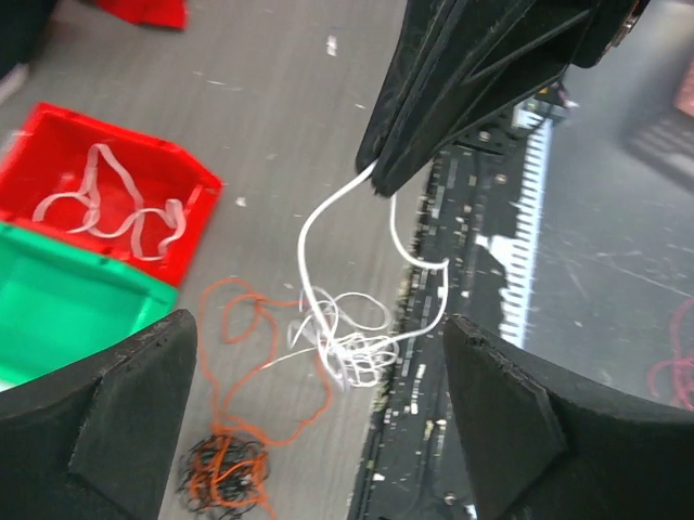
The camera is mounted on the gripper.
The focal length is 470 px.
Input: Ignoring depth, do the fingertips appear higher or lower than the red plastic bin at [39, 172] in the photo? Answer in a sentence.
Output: In the photo, the fingertips appear lower than the red plastic bin at [39, 172].
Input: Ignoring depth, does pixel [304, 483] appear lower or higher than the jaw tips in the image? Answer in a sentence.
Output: Pixel [304, 483] is lower in the image.
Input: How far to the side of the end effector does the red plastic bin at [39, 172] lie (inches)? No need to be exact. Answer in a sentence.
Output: Lining my fingers up with the red plastic bin at [39, 172] takes a sideways move of 11 inches left.
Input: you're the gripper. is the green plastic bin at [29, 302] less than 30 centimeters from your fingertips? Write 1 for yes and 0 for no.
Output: 0
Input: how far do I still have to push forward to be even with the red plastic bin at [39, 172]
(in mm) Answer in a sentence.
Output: Looking down the gripper's axis, the fingertips are behind the red plastic bin at [39, 172] by 279 millimeters.
